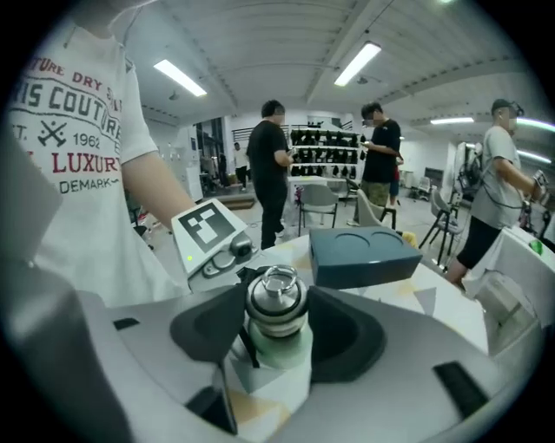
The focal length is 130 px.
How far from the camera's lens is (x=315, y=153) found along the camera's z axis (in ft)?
9.533

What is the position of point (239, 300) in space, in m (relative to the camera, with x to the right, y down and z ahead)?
(-0.029, 0.060, 0.088)

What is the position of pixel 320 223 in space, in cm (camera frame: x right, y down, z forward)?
(73.4, 3.0, 218.7)

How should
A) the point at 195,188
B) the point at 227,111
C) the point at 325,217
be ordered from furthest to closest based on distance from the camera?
the point at 195,188 > the point at 227,111 > the point at 325,217

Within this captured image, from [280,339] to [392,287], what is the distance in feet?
0.872

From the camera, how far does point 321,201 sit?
1.416m

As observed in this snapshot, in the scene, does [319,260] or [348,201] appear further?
[348,201]

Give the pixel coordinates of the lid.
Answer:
[275, 303]

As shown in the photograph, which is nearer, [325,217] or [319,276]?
[319,276]

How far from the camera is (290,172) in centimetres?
306.7

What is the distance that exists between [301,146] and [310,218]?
1.767m

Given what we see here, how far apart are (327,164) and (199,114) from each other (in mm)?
3891

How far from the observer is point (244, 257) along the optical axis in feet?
0.565

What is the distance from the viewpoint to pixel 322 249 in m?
0.260

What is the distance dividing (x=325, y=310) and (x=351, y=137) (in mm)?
3884

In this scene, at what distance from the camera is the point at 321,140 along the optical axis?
9.123 feet

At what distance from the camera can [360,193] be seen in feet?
2.561

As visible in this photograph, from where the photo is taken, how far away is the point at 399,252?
0.210 meters
